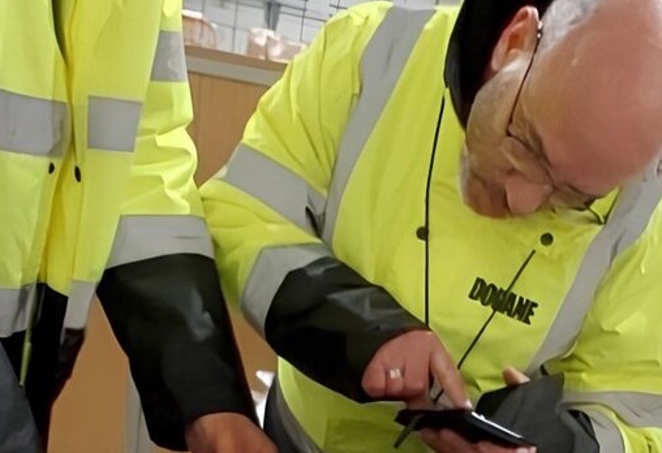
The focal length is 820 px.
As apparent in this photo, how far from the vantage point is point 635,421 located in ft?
3.34

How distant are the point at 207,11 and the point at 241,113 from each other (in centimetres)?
1053

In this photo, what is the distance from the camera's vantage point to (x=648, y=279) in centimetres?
103

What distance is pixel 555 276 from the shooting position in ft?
3.31

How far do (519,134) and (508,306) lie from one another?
23 centimetres

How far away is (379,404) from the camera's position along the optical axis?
1.08 m

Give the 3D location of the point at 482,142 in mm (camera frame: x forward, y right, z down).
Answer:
(953, 177, -97)

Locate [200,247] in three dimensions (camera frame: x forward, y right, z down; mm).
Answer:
(966, -149, 26)

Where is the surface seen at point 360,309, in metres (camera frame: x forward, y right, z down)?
(0.97, 0.04, 0.10)

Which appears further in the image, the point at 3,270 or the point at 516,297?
the point at 516,297

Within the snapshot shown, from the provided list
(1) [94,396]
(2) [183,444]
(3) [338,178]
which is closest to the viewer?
(2) [183,444]

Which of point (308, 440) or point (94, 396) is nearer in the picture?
point (308, 440)

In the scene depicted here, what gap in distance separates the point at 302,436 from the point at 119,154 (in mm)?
547

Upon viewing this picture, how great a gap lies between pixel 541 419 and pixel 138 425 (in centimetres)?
182

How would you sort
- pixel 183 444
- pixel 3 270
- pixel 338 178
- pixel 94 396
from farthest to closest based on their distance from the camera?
pixel 94 396
pixel 338 178
pixel 183 444
pixel 3 270

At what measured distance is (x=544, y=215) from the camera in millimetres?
993

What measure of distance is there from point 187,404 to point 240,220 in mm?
271

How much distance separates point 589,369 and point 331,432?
1.18 feet

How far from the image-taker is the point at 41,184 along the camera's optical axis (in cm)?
78

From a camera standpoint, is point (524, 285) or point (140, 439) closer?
point (524, 285)

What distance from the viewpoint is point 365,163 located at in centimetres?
108

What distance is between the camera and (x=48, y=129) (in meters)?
0.77

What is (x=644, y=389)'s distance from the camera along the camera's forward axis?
1.02 metres
